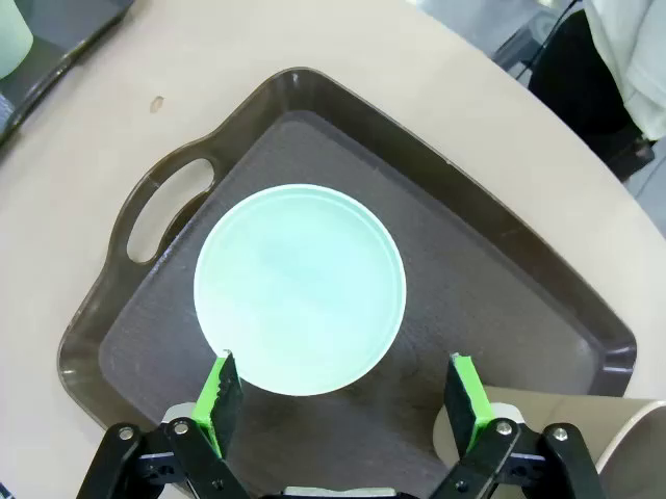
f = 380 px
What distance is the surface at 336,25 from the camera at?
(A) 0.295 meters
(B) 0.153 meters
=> (A) 0.295 meters
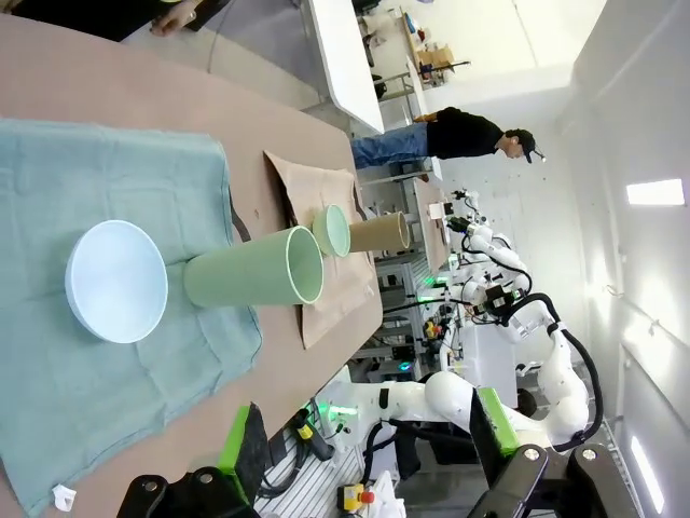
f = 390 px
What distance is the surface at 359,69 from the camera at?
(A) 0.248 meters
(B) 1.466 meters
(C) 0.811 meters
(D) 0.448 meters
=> (B) 1.466 meters
